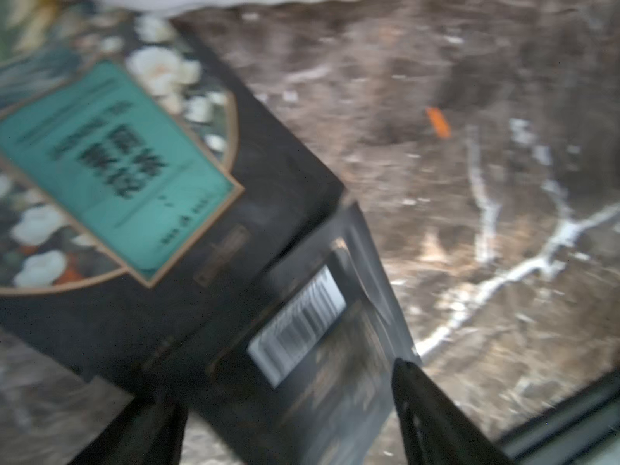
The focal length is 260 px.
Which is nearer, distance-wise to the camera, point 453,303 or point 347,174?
point 347,174

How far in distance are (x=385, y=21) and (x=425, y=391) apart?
13.1cm

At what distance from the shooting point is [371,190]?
0.12m

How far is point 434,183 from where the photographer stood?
0.426 ft

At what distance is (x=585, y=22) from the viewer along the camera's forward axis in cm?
15.2

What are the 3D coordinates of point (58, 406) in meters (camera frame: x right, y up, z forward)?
(-0.086, -0.056, 0.086)

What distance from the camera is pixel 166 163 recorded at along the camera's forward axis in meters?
0.07

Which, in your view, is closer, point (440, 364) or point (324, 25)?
point (324, 25)

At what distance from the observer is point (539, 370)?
0.18 metres

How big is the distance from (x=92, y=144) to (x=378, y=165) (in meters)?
0.10

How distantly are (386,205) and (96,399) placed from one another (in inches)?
5.25

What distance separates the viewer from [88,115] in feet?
0.20

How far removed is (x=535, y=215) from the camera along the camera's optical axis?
0.16 m

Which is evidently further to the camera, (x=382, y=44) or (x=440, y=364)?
(x=440, y=364)

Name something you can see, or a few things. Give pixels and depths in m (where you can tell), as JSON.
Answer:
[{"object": "orange scrap", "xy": [439, 122], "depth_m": 0.126}, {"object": "jasmine bag", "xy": [113, 169], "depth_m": 0.063}, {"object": "barcode bag", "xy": [297, 326]}]

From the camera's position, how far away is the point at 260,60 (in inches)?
3.72

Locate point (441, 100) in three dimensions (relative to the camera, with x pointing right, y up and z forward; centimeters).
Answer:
(6.2, 5.9, 12.5)
